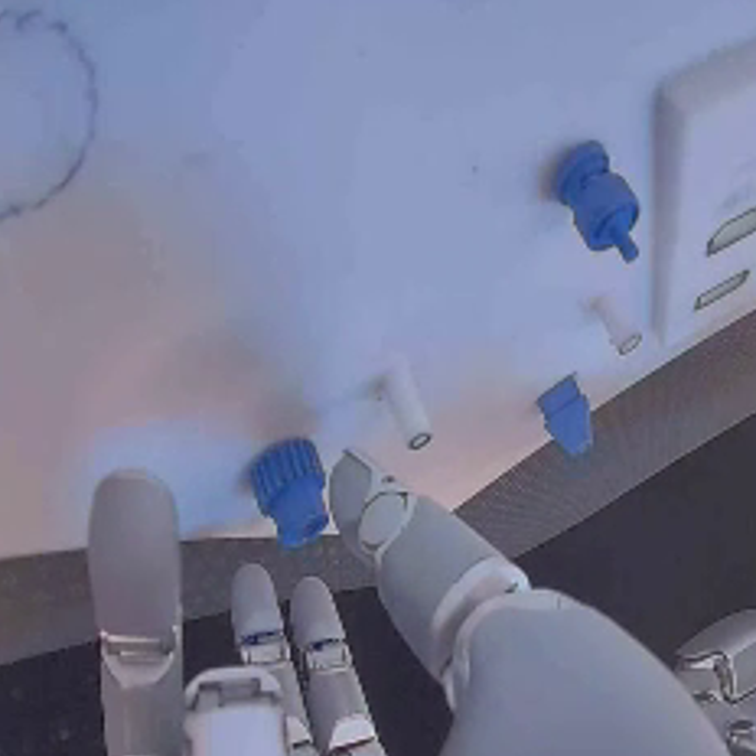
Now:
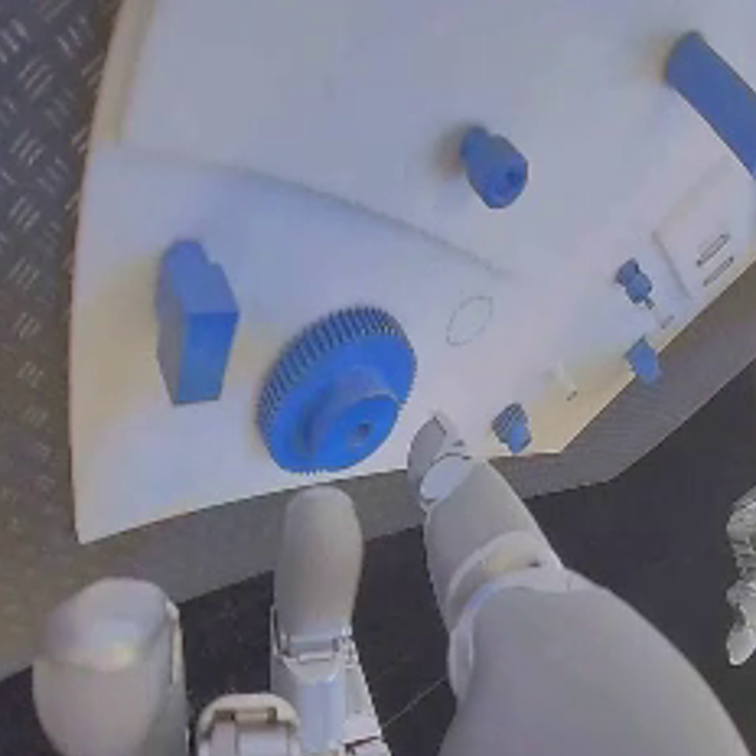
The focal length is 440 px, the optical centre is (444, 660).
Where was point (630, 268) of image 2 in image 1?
[592, 164]
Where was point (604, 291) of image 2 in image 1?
[521, 209]
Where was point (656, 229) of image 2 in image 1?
[669, 90]
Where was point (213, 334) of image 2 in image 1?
moved
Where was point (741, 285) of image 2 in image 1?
[714, 346]
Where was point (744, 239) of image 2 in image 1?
out of view
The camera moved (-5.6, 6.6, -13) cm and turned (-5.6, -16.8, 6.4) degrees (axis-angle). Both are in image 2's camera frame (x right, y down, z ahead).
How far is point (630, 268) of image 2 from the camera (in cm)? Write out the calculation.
Same point in image 1: (592, 164)
Lens distortion: too large to triangulate
Depth by eye ≈ 17.9 cm
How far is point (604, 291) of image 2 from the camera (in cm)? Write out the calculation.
Same point in image 1: (521, 209)
Lens distortion: too large to triangulate
Depth by eye ≈ 19.3 cm
